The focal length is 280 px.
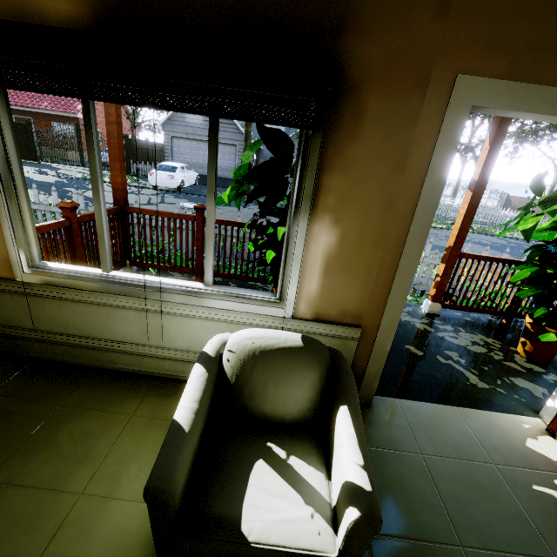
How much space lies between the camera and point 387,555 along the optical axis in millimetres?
1375

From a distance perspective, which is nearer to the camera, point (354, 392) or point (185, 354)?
point (354, 392)

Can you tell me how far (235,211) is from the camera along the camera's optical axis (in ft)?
41.9

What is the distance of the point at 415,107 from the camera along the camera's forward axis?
4.87 ft

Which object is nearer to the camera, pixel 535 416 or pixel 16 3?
pixel 16 3

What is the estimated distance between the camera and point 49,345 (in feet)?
7.22

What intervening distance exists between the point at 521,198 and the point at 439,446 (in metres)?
47.8

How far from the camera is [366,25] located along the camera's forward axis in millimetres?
1368

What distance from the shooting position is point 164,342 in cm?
213

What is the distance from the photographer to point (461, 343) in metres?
3.34

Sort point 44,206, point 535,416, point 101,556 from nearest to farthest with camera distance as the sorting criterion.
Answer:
point 101,556 < point 535,416 < point 44,206

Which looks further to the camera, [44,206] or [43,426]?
[44,206]

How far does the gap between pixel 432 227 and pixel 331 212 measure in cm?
1710

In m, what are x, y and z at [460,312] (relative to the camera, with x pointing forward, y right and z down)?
(4.15, 2.72, 0.51)

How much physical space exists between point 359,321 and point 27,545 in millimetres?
2056

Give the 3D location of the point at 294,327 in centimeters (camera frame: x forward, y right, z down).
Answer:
(201, 12, 35)

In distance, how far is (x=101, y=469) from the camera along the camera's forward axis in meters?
1.57

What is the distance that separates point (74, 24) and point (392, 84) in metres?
1.66

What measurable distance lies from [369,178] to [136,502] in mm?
2170

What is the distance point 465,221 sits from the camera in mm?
3457

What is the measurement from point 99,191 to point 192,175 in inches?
711

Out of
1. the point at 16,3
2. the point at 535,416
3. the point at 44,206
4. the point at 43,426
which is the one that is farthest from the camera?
the point at 44,206

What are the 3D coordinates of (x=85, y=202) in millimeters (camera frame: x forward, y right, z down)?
(10703, -7409, -2927)
